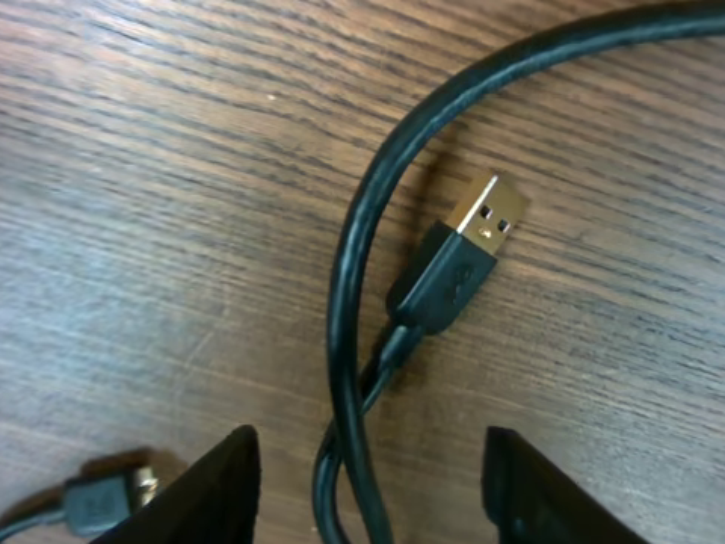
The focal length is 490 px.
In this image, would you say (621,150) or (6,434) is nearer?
(621,150)

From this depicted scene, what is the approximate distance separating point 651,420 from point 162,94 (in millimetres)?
127

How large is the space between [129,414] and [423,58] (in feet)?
0.355

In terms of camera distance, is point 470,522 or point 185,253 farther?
point 470,522

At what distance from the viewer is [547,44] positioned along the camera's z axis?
0.079 meters

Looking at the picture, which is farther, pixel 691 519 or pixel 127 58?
pixel 691 519

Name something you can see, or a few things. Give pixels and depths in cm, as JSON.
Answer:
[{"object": "small connector", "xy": [104, 499], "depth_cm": 12.8}]

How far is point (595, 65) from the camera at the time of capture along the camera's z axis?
0.084 metres

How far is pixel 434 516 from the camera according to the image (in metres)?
0.130

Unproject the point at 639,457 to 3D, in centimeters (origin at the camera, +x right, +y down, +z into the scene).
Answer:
(6.8, 4.5, 11.6)

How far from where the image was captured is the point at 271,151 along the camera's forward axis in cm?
9.5

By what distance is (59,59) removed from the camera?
0.092 metres

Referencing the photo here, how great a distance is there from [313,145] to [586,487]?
4.19 inches

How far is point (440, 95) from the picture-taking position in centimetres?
8.2

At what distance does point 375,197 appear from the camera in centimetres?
8.5

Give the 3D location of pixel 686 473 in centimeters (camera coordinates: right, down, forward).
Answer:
(8.0, 5.0, 11.7)

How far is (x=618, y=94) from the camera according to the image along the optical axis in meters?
0.085

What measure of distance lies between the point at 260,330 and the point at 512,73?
7.3cm
